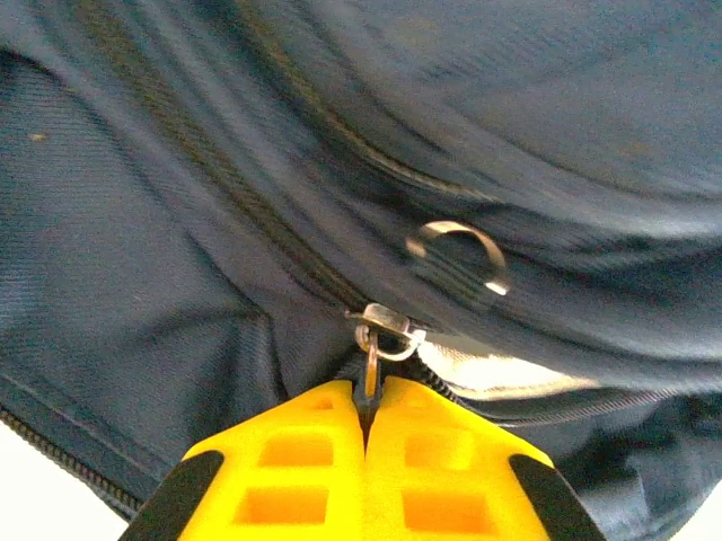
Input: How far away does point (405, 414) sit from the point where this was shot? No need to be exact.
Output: 75 mm
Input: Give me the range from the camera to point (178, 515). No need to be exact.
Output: 51 mm
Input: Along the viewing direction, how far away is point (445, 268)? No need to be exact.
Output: 80 mm
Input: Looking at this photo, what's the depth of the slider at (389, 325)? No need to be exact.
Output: 85 mm
